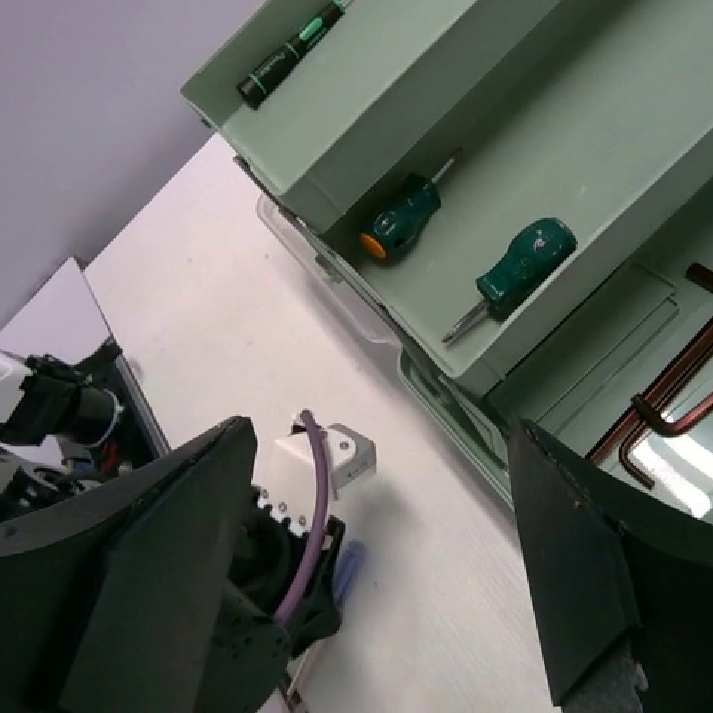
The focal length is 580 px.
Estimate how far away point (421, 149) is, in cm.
39.1
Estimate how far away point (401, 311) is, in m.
0.382
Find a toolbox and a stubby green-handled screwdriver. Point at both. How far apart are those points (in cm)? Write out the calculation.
Toolbox: at (670, 127), depth ≈ 34.7 cm
Stubby green-handled screwdriver: at (545, 244), depth ≈ 32.8 cm
Offset across the image ≈ 11.0 cm
Depth offset = 34.7 − 32.8 = 1.9 cm
Total distance = √(offset across the image² + depth offset²) = √(11.0² + 1.9²) = 11.2 cm
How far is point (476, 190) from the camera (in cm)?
39.4
